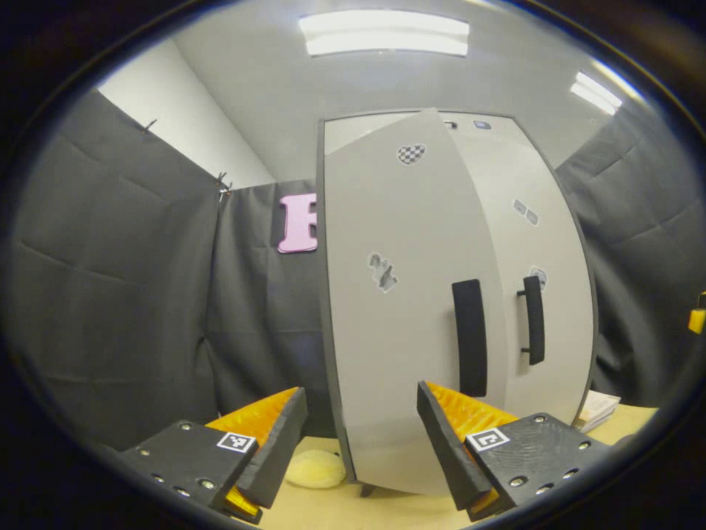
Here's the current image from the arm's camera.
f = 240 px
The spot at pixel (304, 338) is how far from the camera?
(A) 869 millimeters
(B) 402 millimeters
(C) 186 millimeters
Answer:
(A)
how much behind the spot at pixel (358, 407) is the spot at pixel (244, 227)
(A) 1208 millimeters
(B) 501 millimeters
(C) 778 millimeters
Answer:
(C)
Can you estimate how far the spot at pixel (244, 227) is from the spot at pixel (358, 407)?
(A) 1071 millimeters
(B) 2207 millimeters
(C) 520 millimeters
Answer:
(A)
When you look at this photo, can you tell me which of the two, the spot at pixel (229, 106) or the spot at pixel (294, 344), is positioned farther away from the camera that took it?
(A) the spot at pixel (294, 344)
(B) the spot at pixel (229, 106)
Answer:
(B)
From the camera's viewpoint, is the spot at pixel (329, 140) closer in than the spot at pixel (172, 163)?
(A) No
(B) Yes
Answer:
(B)
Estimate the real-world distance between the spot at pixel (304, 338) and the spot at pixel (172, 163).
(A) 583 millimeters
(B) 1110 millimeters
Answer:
(B)
